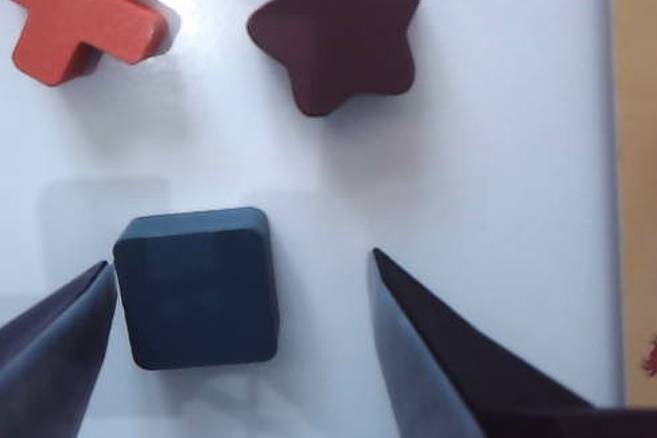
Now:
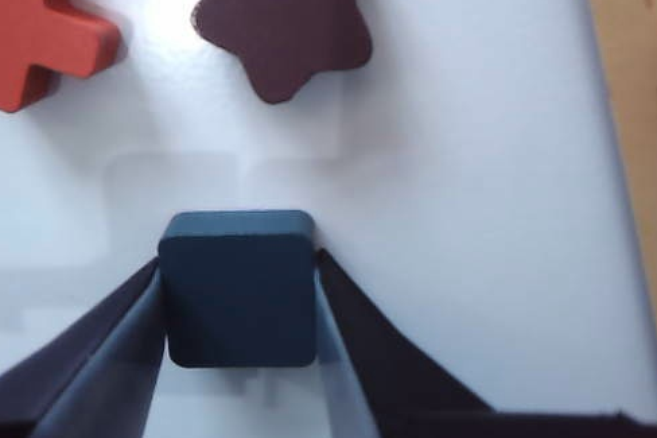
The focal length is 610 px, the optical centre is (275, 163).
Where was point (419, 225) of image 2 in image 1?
[421, 254]
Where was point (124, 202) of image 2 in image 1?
[139, 192]
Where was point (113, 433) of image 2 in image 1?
on the gripper
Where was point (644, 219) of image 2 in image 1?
[631, 275]
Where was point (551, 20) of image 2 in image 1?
[575, 80]
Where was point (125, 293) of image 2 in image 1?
on the gripper
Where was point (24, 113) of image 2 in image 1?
[60, 89]
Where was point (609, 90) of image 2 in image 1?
[618, 152]
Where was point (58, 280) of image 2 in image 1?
[56, 261]
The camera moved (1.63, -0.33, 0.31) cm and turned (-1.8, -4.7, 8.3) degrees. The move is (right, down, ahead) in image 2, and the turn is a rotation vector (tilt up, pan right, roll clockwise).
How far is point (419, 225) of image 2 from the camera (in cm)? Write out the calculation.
Match in image 1: (421, 254)
Lens distortion: small
Without the rotation = (421, 254) rotated by (1.8, 4.7, -8.3) degrees = (485, 210)
Disparity in x = 485 - 419 = 66 px
Pixels from centre = 485 - 275 = 210 px
Depth = (focal length · move right - pixels from centre · move ahead) / disparity = (610 · 1.63 - 210 · 0.31) / 66 = (994.3 - 65.1) / 66 = 929.2 / 66 = 14.1 cm
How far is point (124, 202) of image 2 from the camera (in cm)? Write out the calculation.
Match in image 1: (139, 192)
Lens distortion: small
Without the rotation = (139, 192) rotated by (1.8, 4.7, -8.3) degrees = (195, 188)
Disparity in x = 195 - 124 = 71 px
Pixels from centre = 195 - 275 = -80 px
Depth = (focal length · move right - pixels from centre · move ahead) / disparity = (610 · 1.63 - (-80) · 0.31) / 71 = (994.3 - (-24.8)) / 71 = 1019.1 / 71 = 14.4 cm
